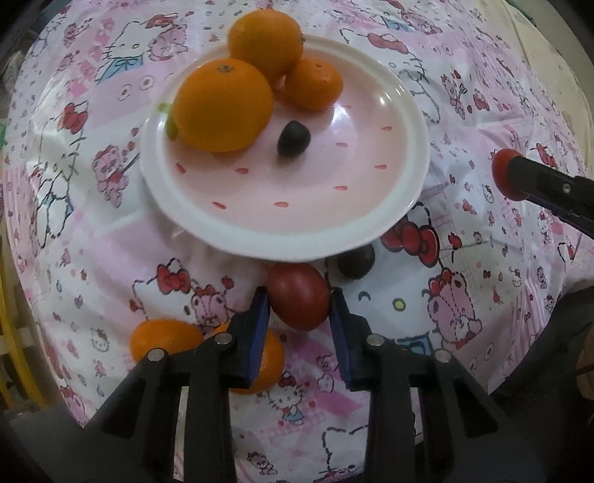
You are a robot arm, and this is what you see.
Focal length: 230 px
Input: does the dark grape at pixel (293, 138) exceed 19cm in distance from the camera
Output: No
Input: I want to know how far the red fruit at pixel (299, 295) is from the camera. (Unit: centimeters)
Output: 10.4cm
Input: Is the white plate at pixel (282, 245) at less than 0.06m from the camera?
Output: No
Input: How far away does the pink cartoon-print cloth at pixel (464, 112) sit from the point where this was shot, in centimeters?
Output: 17.5cm
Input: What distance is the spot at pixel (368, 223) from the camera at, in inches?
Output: 4.7in
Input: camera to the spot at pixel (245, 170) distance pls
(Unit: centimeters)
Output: 14.3cm
